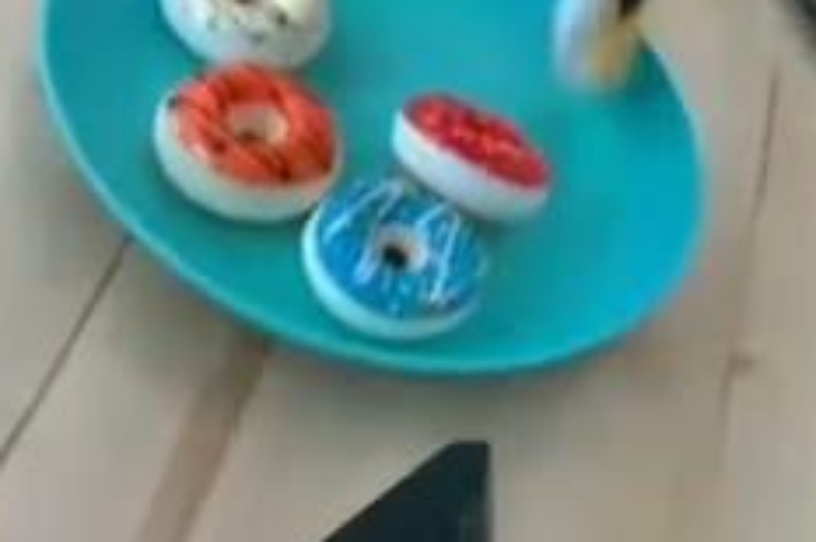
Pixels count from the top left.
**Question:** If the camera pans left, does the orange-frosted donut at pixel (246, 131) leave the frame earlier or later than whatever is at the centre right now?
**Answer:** Later.

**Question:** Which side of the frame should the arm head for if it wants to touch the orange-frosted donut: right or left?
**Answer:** Left.

